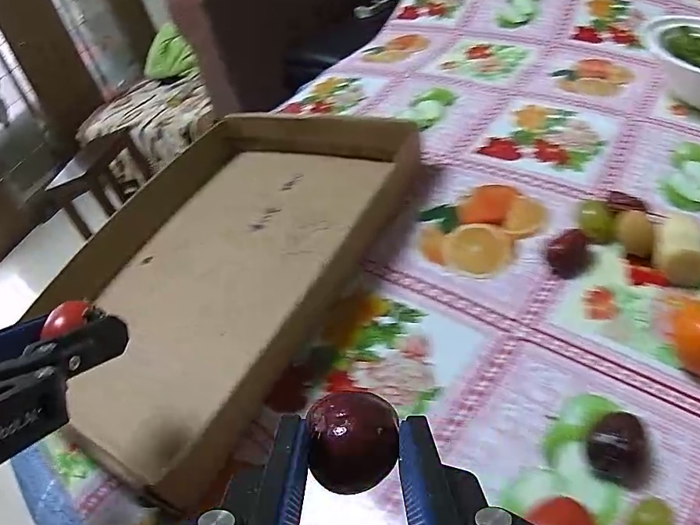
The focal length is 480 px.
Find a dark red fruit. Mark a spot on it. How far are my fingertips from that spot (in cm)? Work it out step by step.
Where the fingertips would meet: at (353, 438), depth ≈ 12.9 cm
Dark red fruit: at (351, 429), depth ≈ 11.8 cm
Forward = object depth - fingertip depth = 11.8 - 12.9 = -1.1 cm
Right of the fingertips ≈ -0.1 cm
Down from the fingertips ≈ -0.6 cm
Straight-line distance = √(forward² + right² + down²) = √((-1.1)² + (-0.1)² + (-0.6)²) = 1.3 cm
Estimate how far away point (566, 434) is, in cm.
19.5
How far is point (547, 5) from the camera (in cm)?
46.3
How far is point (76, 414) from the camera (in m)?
0.271
